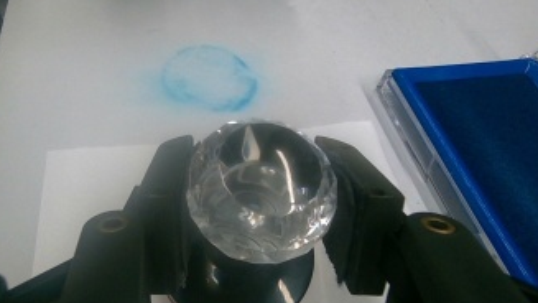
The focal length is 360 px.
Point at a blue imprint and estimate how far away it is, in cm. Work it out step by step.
Location: (209, 78)
Opposite edges: (164, 65), (257, 89)
Apparent size = sqrt((257 - 164)^2 + (89 - 65)^2) = 96 px
Real size ≈ 4.9 cm
Distance = focal length * real size / apparent size = 360 * 4.9 / 96 = 18.4 cm
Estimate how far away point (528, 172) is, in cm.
15.0
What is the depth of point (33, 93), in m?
0.17
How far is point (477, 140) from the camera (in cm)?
15.7
